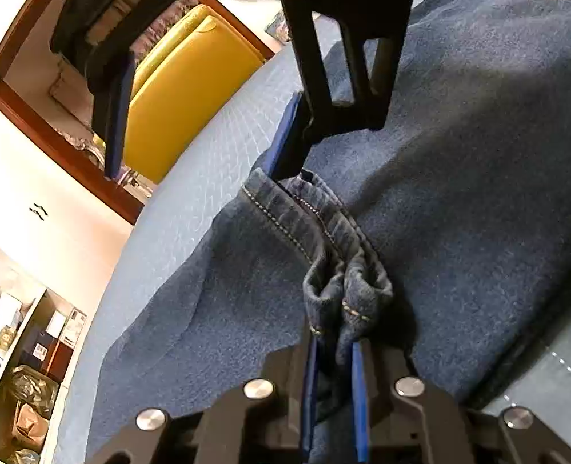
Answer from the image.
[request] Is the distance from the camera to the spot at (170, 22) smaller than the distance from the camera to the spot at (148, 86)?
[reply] no
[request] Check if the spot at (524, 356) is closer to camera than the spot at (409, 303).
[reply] yes
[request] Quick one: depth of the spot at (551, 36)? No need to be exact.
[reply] Approximately 12 centimeters.
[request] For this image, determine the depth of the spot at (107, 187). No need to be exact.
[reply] 251 centimeters or so.
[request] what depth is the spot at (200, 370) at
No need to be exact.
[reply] The camera is 18 centimeters from the spot at (200, 370).
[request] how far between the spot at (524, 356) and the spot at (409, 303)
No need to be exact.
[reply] Best guess: 5 centimeters.
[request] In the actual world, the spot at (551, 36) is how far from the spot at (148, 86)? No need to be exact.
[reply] Just about 162 centimeters.
